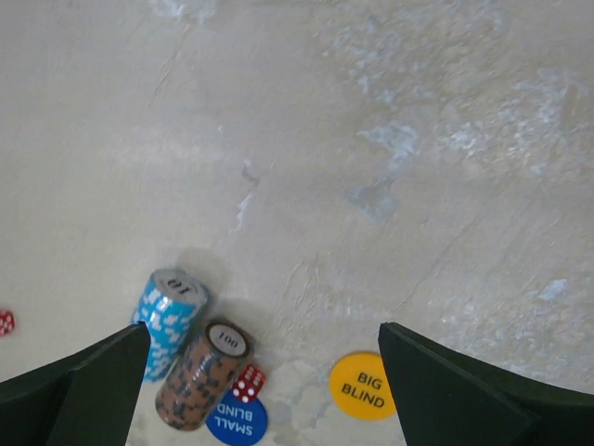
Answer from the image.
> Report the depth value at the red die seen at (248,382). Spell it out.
two hundred sixty-nine millimetres
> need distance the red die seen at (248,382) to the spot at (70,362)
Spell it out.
one hundred ninety-four millimetres
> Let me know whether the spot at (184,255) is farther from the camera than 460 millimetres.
no
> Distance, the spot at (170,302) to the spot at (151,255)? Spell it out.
fifty-four millimetres
